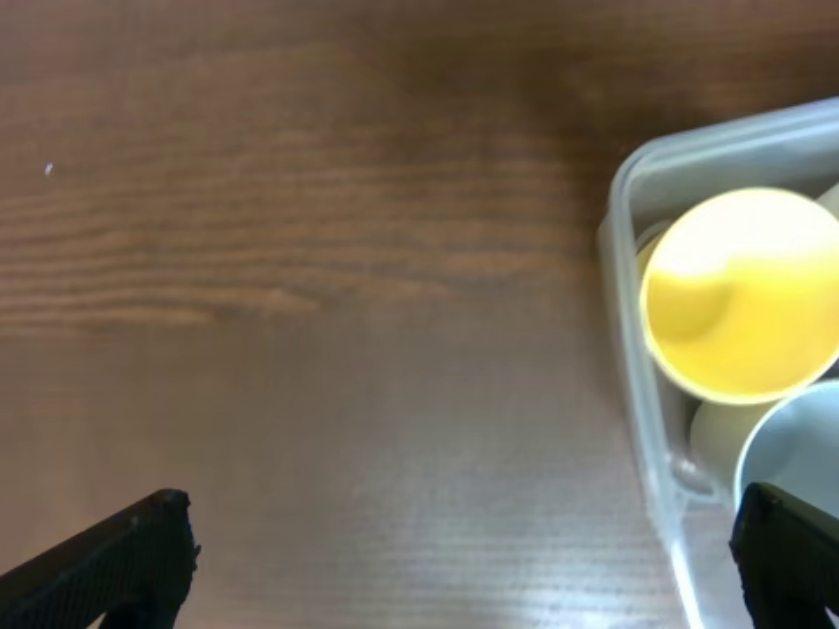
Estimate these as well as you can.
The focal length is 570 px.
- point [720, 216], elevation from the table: 87 mm
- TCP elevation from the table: 204 mm
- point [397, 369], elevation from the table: 0 mm
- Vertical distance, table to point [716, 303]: 19 mm
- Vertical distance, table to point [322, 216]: 0 mm
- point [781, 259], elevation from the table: 76 mm
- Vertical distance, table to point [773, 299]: 64 mm
